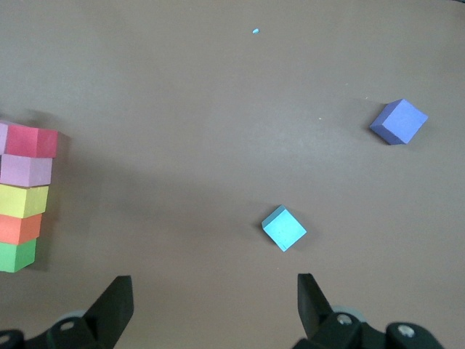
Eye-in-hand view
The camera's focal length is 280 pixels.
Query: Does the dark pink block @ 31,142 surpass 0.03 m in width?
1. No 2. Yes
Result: 2
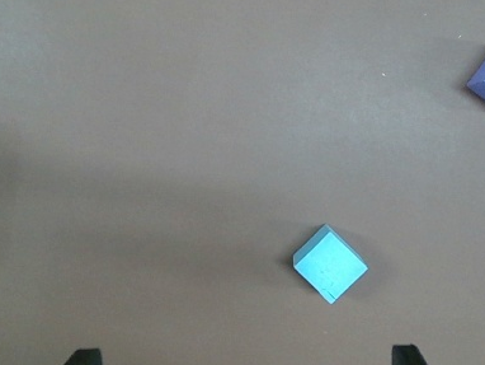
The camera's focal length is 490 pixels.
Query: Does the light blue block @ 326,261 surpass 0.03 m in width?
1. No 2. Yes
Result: 2
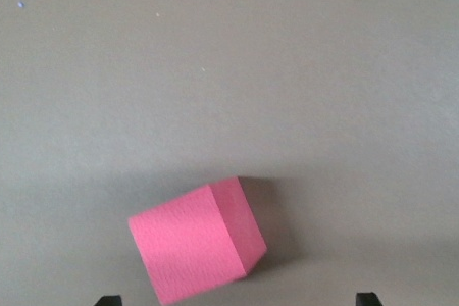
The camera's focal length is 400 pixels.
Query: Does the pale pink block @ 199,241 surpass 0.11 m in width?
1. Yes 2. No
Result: 2
